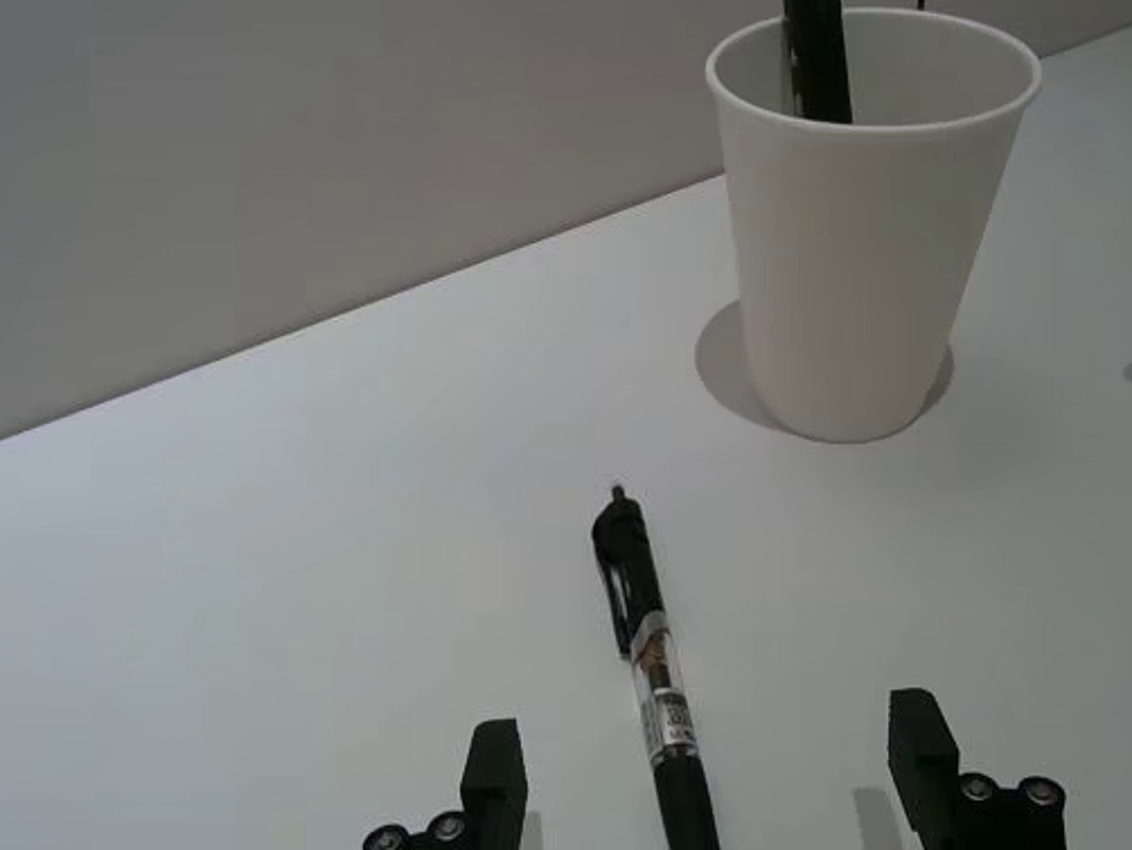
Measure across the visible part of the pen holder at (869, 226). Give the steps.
True size ~ 12.3 cm
Edge pixels: (863, 7), (922, 397)
Size in pixels = sqrt((922 - 863)**2 + (397 - 7)**2) = 394 px
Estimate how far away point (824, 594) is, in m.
0.258
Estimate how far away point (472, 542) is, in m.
0.273
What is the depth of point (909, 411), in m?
0.299
